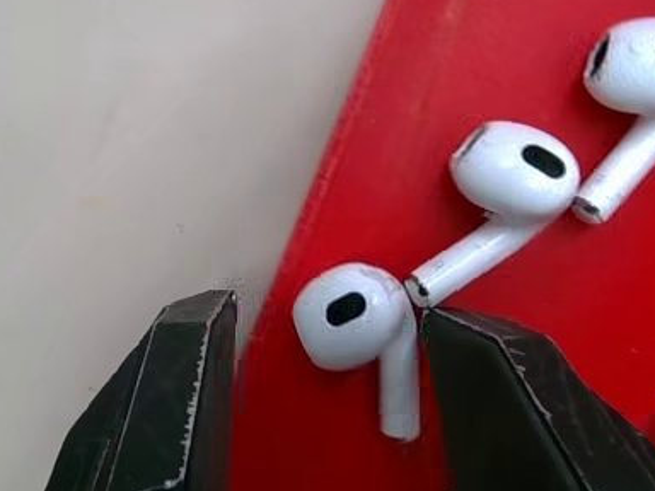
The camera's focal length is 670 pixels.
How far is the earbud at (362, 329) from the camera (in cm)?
10.9
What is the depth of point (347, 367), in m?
0.11
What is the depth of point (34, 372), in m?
0.12
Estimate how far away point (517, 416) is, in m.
0.07
